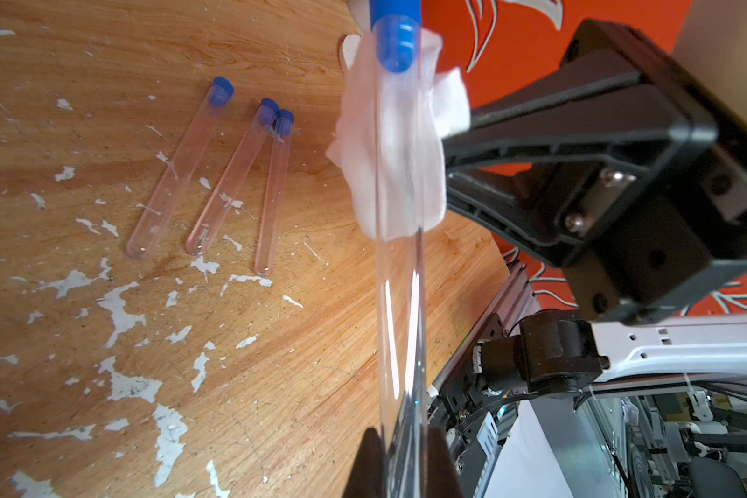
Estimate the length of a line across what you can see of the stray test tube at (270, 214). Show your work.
Physical span ≈ 15.4 cm
Edges: (261, 276), (287, 110)
Span in pixels = sqrt((287 - 261)^2 + (276 - 110)^2) = 168 px
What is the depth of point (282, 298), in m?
0.26
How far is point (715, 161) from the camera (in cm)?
9.8
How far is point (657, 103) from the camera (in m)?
0.10
